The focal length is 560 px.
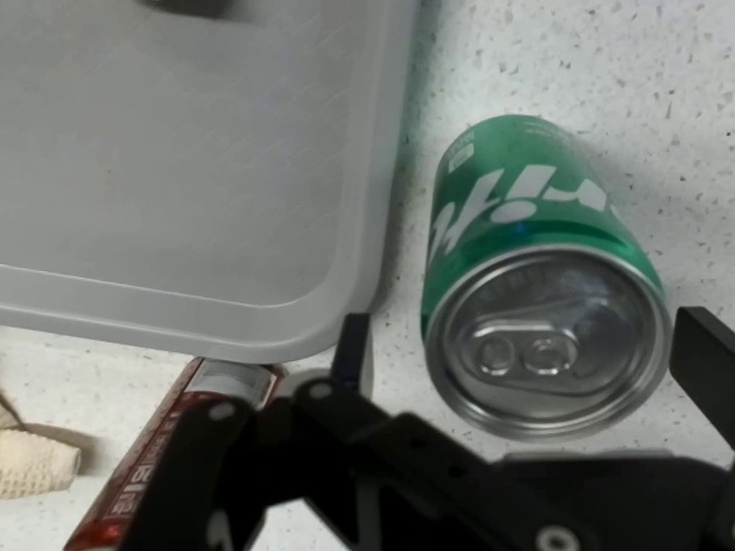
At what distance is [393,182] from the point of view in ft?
0.650

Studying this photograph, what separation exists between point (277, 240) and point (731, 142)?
0.176 metres

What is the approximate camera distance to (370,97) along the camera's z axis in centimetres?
18.7

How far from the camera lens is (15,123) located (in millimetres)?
224

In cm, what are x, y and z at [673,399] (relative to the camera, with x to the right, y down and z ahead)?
(14.2, 5.8, 24.9)

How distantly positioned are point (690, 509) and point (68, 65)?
0.230m

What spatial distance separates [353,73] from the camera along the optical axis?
19.5 centimetres

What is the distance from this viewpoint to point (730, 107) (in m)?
0.184

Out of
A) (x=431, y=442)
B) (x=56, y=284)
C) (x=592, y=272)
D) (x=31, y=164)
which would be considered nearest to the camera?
(x=431, y=442)

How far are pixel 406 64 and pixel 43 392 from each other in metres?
0.249

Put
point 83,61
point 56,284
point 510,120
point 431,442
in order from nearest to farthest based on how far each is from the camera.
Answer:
point 431,442 → point 510,120 → point 83,61 → point 56,284

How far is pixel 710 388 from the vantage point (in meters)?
0.131

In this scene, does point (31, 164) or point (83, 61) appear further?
point (31, 164)

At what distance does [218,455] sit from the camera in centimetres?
9.6

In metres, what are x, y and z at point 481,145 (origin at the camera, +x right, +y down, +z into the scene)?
(0.035, -0.041, 0.171)

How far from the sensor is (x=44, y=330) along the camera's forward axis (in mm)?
255

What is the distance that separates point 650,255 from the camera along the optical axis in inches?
8.49

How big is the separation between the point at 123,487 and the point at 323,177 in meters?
0.130

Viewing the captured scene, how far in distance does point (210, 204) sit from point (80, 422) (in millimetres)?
158

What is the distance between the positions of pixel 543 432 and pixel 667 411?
0.518 ft

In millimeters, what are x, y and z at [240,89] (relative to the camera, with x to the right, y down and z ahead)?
(-45, -67, 205)

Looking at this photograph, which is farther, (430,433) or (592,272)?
(592,272)
